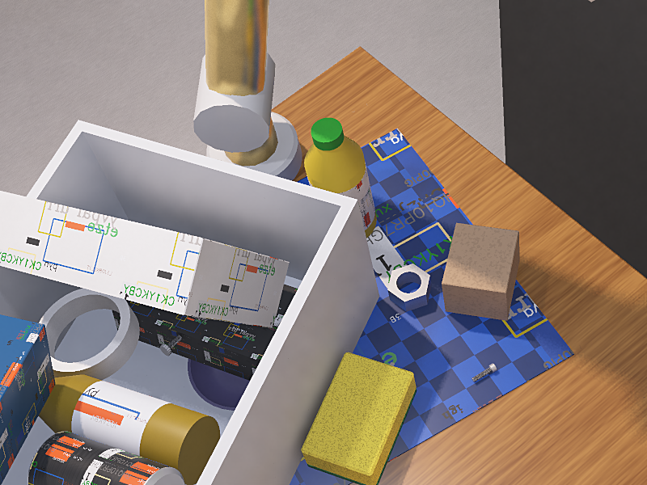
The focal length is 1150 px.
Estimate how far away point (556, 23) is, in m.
1.416
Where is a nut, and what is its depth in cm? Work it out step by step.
Location: (407, 277)
Opposite edges: (389, 294), (430, 280)
Size in pixels = √((430 - 389)² + (294 - 280)²) = 43 px
Physical size ≈ 4.3 cm
Depth = focal length · physical size / size in pixels = 1150 · 4.3 / 43 = 115.0 cm
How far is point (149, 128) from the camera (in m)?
2.204
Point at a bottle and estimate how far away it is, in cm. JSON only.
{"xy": [340, 167], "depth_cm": 109.9}
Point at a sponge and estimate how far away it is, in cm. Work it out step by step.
Location: (360, 419)
Opposite edges: (335, 476), (382, 363)
Size in pixels = √((382 - 335)² + (476 - 363)²) = 122 px
Physical size ≈ 11.2 cm
Depth = focal length · physical size / size in pixels = 1150 · 11.2 / 122 = 105.6 cm
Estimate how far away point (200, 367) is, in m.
1.128
